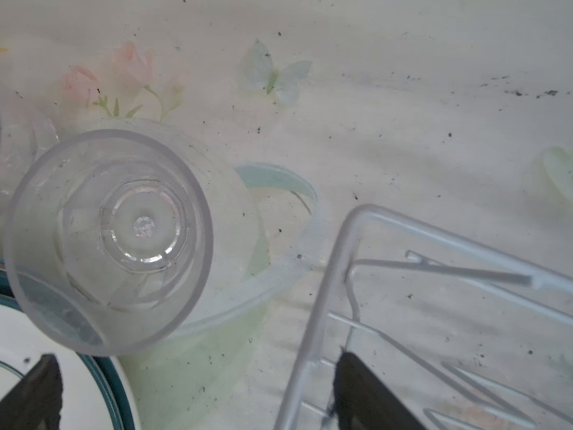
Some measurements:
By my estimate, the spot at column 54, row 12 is 19.6 cm from the camera.
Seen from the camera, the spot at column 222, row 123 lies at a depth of 22.4 cm.
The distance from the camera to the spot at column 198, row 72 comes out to 22.0 cm.
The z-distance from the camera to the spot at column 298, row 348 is 24.0 cm.
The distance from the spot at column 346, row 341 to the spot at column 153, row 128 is 17.6 cm.
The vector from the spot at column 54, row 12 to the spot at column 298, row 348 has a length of 26.1 cm.
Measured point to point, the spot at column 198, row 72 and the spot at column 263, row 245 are 11.4 cm apart.
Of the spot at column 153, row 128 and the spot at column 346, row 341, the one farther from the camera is the spot at column 346, row 341.
